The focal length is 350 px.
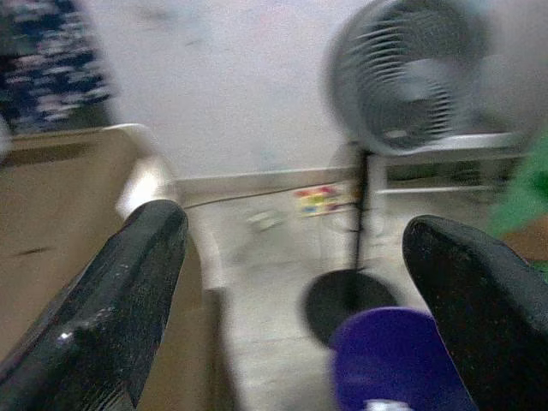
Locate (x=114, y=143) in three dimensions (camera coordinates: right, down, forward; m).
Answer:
(-0.150, -0.057, 0.323)

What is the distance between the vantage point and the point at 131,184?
0.308 m

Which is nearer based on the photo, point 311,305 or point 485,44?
point 485,44

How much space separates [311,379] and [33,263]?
31.73 inches

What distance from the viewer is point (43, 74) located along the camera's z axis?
847 mm

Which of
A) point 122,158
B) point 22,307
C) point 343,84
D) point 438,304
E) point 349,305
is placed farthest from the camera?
point 349,305

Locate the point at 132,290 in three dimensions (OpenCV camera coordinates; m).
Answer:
(-0.026, 0.016, 0.064)

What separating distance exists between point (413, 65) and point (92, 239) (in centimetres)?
51.3

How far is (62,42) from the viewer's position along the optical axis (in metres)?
0.931

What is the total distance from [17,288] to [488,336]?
8.17 inches

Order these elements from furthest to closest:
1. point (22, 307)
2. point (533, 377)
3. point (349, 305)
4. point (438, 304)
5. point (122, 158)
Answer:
point (349, 305) > point (122, 158) > point (22, 307) > point (438, 304) > point (533, 377)

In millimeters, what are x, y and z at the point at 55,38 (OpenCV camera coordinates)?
(-580, -438, 914)

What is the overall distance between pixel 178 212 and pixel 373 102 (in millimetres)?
530

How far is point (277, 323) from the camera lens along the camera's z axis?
38.65 inches

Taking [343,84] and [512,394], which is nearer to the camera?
[512,394]

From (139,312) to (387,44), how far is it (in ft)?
1.850

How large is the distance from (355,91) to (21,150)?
0.445m

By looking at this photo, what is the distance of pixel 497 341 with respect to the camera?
6.4 centimetres

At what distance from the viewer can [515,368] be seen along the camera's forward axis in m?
0.060

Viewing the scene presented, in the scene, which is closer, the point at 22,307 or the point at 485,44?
the point at 22,307

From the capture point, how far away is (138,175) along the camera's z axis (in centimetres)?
32.6

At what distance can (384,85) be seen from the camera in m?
0.550

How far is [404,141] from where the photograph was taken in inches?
23.53
